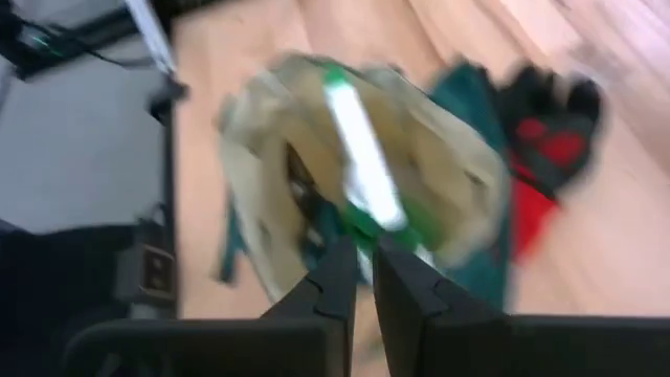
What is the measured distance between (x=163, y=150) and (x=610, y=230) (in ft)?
1.545

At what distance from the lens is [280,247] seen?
22.1cm

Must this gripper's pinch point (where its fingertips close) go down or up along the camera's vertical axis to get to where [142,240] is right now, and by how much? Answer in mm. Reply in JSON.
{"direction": "down", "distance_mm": 29}

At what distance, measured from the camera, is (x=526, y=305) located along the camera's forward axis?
26.2cm

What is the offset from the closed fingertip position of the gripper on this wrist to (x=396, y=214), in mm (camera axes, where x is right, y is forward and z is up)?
(20, 55, 7)

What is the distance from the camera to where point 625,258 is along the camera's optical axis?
259mm

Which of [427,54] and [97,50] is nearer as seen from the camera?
[427,54]

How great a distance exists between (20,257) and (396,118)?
844 mm

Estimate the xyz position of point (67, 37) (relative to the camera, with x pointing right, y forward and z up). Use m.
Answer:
(-0.438, 0.558, 0.254)

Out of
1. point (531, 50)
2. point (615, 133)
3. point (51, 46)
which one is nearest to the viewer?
point (615, 133)

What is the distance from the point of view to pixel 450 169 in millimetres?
175

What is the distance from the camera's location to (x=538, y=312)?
0.258 meters

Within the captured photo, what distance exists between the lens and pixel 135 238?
328 millimetres

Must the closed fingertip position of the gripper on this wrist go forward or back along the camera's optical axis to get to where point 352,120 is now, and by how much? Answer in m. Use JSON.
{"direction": "forward", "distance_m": 0.070}

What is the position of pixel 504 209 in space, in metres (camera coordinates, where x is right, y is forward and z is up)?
(0.079, 0.155, -0.009)

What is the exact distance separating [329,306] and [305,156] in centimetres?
22.3

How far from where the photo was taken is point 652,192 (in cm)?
27.4

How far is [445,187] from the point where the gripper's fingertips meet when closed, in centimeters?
8.3

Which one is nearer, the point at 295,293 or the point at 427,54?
the point at 295,293

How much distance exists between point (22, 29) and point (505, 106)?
0.696 metres

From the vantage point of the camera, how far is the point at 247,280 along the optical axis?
325 mm

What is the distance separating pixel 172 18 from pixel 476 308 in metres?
0.619

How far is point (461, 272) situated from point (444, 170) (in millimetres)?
56

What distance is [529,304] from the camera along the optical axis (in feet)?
0.859

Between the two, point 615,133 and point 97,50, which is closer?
point 615,133

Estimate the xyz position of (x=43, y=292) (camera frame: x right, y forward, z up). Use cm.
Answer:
(-54.9, 64.1, -19.4)

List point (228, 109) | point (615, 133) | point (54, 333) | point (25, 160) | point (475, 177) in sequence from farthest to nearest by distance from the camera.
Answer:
point (25, 160) > point (54, 333) > point (615, 133) > point (228, 109) > point (475, 177)
